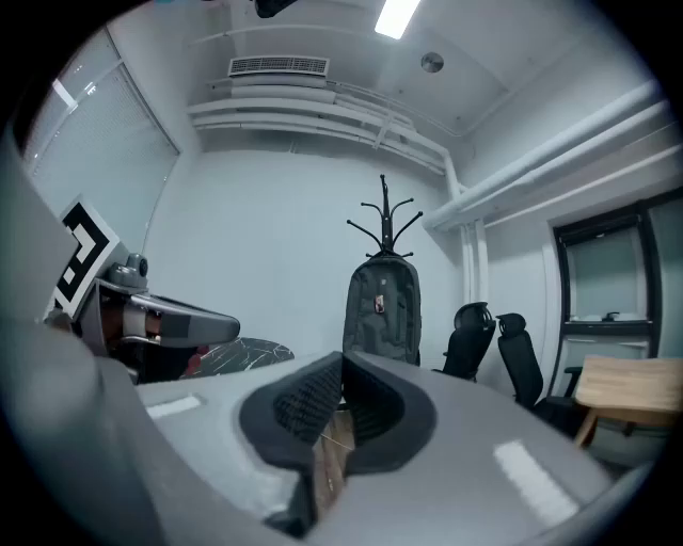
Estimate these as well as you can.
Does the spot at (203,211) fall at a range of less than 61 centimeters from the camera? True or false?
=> False.
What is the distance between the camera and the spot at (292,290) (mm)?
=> 1316 millimeters or so.
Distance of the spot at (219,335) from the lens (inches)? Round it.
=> I'd estimate 5 inches.
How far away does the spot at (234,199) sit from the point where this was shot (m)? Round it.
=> Looks like 1.27 meters.
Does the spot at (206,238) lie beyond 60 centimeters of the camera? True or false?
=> True.
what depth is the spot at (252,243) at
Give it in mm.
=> Approximately 1278 millimeters.
